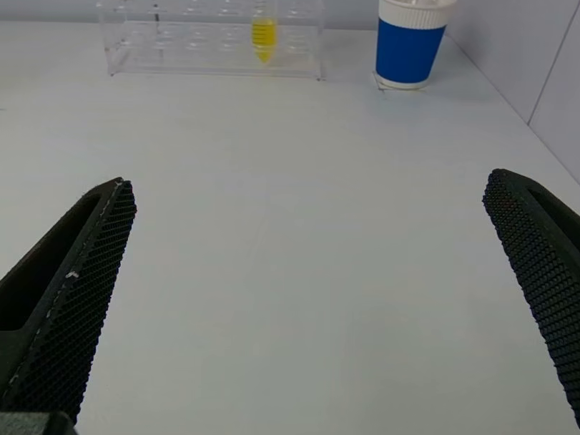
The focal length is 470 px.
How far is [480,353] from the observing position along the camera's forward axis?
25.0cm

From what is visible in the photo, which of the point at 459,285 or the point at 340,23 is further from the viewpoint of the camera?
the point at 340,23

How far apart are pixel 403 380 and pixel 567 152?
0.275m

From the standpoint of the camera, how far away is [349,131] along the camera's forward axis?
1.412 ft

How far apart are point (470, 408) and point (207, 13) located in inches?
23.46

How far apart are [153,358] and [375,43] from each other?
51.6cm

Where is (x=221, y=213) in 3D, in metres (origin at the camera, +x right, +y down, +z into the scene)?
(-0.049, -0.003, 0.329)

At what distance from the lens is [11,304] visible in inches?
3.25

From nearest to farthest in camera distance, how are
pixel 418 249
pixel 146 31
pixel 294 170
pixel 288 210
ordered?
pixel 418 249 → pixel 288 210 → pixel 294 170 → pixel 146 31

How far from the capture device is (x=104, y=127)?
0.414 meters

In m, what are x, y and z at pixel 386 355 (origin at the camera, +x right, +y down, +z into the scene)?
(0.050, 0.072, 0.247)

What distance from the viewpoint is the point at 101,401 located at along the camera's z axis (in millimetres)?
218

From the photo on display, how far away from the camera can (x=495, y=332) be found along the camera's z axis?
0.860 feet

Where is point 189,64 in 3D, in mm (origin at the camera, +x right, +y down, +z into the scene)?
(-115, -173, 520)

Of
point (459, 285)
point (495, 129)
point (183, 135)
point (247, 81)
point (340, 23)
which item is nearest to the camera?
point (459, 285)

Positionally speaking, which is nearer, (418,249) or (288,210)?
(418,249)

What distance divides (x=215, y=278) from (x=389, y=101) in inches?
11.59

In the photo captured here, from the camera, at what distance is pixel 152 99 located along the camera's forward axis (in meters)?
0.461

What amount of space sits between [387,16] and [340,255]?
11.18 inches

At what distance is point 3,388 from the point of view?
0.218 feet

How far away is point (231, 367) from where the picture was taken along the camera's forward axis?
236 mm

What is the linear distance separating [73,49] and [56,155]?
247 millimetres

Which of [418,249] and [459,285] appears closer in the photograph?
[459,285]
